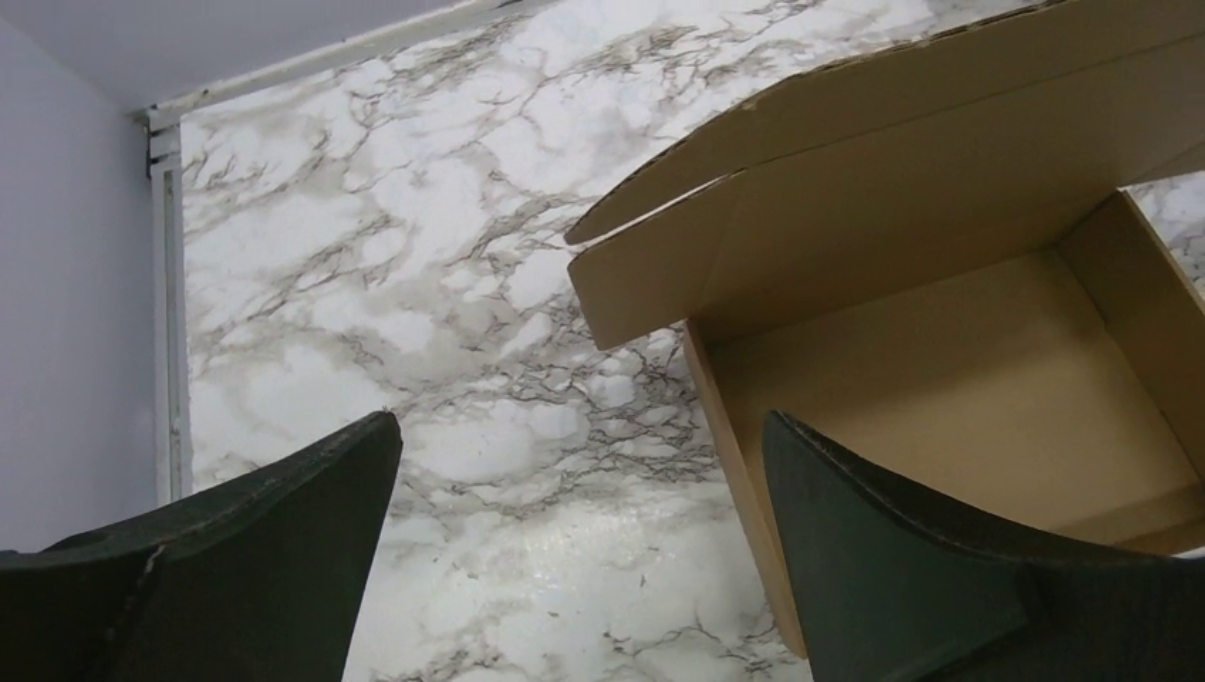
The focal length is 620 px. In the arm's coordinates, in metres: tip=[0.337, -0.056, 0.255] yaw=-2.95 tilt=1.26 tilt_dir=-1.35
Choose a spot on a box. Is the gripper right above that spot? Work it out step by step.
Box: pixel (893, 245)
Spot straight below the gripper: (637, 530)
Offset right in the image ≈ 0.140 m
Offset up in the image ≈ 0.127 m
Image right, in the arm's axes = (cos(yaw), sin(yaw)) = (cos(-2.95), sin(-2.95)) = (-0.982, -0.190)
Image up, in the arm's axes = (-sin(yaw), cos(yaw)) = (0.190, -0.982)
Move = offset right × image right + offset up × image up = 0.140 × (-0.982, -0.190) + 0.127 × (0.190, -0.982) = (-0.113, -0.151) m
Target = tip + move = (0.337, -0.056) + (-0.113, -0.151) = (0.224, -0.207) m
Distance to move = √((-0.113)² + (-0.151)²) = 0.189 m
Lined up (within 0.02 m)? 0.189 ≥ 0.02, so no
